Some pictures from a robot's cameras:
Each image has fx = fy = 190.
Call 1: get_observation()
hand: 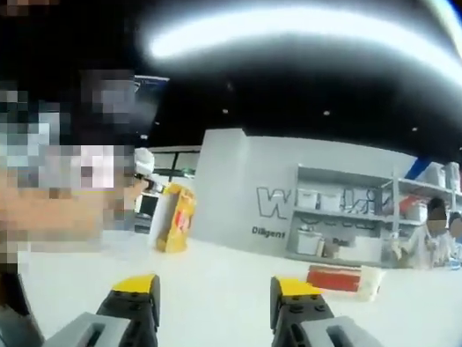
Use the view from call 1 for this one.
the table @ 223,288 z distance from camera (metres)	0.3
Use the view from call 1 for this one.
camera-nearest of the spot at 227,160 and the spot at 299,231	spot at 299,231
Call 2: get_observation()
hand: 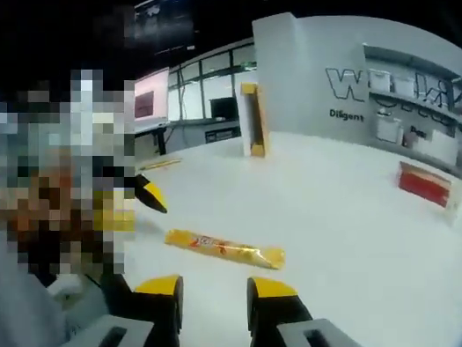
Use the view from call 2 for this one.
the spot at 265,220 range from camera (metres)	0.3
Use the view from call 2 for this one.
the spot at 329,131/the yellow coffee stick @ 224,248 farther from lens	spot at 329,131
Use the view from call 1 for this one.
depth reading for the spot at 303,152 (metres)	2.9
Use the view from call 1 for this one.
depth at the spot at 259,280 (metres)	0.4
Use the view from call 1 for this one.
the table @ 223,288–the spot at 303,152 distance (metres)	2.9
